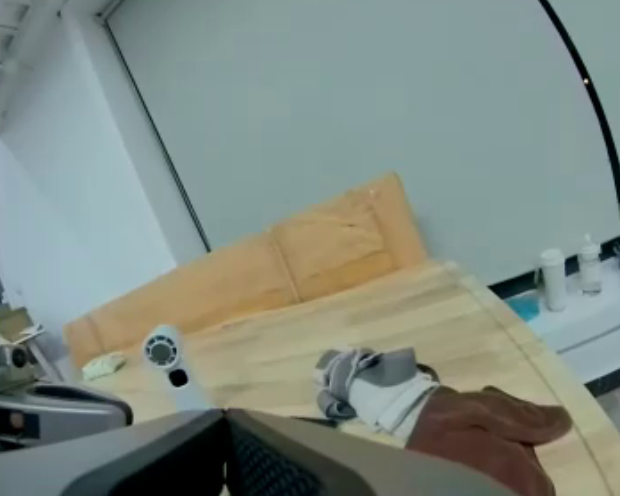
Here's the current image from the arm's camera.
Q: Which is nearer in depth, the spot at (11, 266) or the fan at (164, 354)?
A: the fan at (164, 354)
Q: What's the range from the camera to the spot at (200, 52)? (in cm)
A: roughly 105.6 centimetres
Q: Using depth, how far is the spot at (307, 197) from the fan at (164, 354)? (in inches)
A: roughly 34.5 inches
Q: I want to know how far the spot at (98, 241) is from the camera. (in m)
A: roughly 1.105 metres
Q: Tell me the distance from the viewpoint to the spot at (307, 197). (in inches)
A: roughly 43.4 inches
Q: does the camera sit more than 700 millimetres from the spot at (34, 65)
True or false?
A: true
